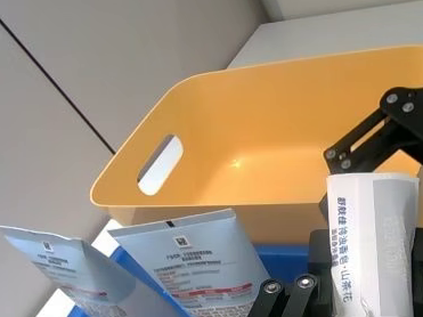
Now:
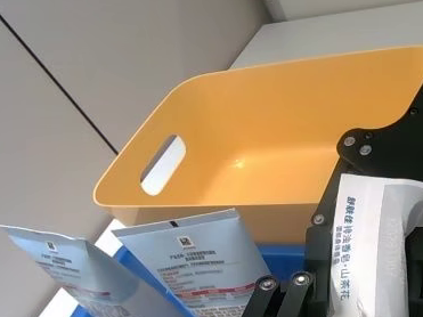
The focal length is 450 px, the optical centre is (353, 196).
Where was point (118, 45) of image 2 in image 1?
[115, 44]
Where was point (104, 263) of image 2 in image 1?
[100, 264]
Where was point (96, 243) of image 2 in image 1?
[93, 243]
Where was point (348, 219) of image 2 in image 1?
[342, 220]
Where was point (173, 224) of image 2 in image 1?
[170, 224]
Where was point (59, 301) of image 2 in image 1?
[56, 302]
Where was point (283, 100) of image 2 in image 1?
[281, 100]
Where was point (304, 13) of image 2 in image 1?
[302, 12]
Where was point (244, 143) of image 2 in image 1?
[242, 142]
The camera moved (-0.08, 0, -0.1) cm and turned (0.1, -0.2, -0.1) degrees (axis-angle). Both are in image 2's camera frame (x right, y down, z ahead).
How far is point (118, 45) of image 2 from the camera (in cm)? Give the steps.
In image 1: (115, 44)
Lens distortion: small
Corrected for the turn = (115, 44) rotated by (-0.1, 0.2, 0.1) degrees = (117, 45)
Shift in x = 117 - 118 = -1 px, too small to triangulate
Depth by eye: about 58.4 cm
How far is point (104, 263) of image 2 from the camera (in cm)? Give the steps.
In image 1: (100, 264)
Lens distortion: small
Corrected for the turn = (100, 264) rotated by (-0.1, 0.2, 0.1) degrees = (102, 264)
Shift in x = 102 - 104 = -2 px, too small to triangulate
Depth by eye: about 27.8 cm
